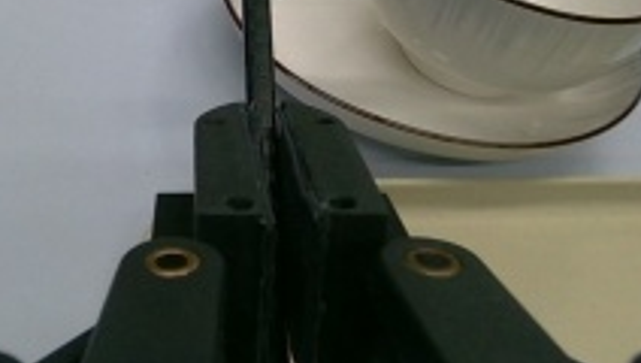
What is the depth value of the spot at pixel (246, 331)? Roughly is fine. Tell me briefly. Close to 8 cm.
Which object lies further away from the lens, the spot at pixel (122, 119) or the spot at pixel (210, 307)? Answer in a sentence. The spot at pixel (122, 119) is more distant.
Quick one: depth of the spot at pixel (110, 58)? Roughly is fine. Answer in a sentence. That's 27 cm.
Which sits in front relative to the camera, the spot at pixel (4, 246) or the spot at pixel (536, 173)? Answer in a sentence. The nearer one is the spot at pixel (4, 246).
Give me the range from the camera to the spot at pixel (146, 89). Roughly is fine. Answer in a sentence. The spot at pixel (146, 89) sits about 26 cm away.
How much distance lies between the spot at pixel (146, 89) and the spot at pixel (4, 246), point to point? Roughly is fine. Tell me briefly. About 9 cm.
How far are the spot at pixel (110, 58) and the spot at pixel (122, 119) from each other? Roughly is fine. Tell me briefly. Roughly 4 cm in a straight line.
